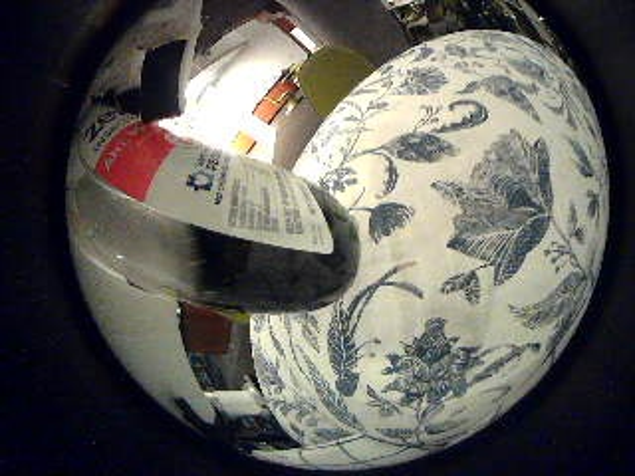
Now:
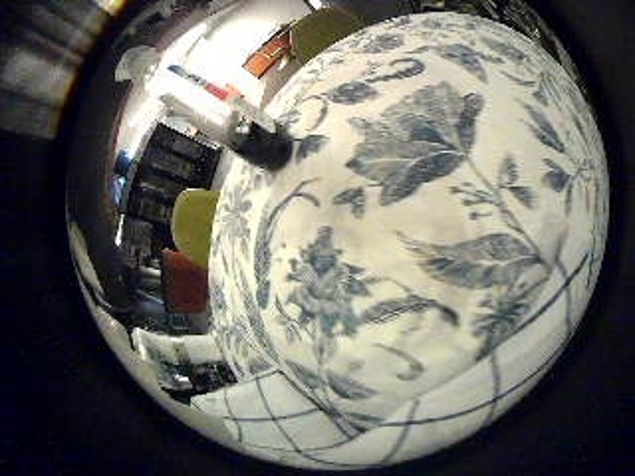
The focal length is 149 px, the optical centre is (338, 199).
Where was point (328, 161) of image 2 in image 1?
[420, 239]
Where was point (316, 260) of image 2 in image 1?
[425, 352]
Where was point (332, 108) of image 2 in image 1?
[401, 167]
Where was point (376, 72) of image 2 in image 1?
[438, 119]
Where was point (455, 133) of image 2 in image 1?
[539, 193]
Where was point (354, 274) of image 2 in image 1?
[469, 354]
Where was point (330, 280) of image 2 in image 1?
[442, 365]
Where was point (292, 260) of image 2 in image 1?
[391, 355]
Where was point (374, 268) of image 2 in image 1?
[489, 342]
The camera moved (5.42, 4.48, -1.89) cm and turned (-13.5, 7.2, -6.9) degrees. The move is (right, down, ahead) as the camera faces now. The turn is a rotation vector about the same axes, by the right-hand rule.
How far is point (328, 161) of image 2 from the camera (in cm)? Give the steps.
In image 1: (420, 239)
Lens distortion: too large to triangulate
Depth by eye: about 12.7 cm
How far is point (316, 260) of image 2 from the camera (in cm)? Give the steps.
In image 1: (425, 352)
Lens distortion: too large to triangulate
Depth by eye: about 10.6 cm
